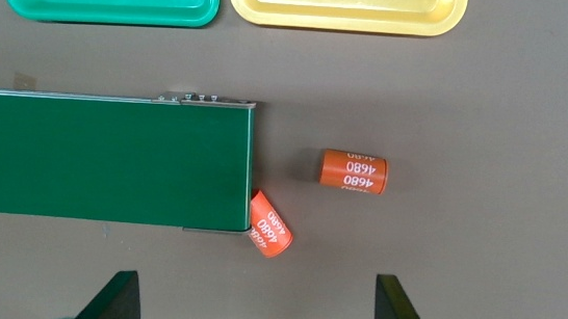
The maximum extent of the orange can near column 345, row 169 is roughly 83 mm.
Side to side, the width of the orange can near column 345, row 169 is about 44 mm.
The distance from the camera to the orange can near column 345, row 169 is 496 mm.
